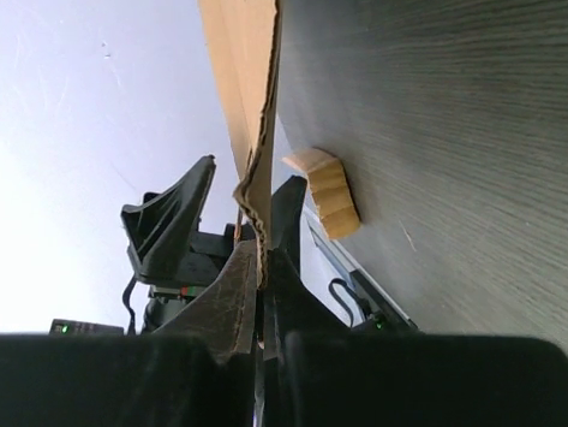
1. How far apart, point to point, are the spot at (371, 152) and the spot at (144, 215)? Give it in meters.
About 0.166 m.
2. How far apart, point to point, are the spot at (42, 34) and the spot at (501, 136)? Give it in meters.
About 0.578 m.
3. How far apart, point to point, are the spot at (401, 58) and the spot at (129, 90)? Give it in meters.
About 0.478 m.
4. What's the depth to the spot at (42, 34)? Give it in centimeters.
About 56.1 cm.
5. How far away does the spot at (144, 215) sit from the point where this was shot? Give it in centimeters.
About 33.7 cm.
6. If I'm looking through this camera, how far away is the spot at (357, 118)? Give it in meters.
About 0.306 m.
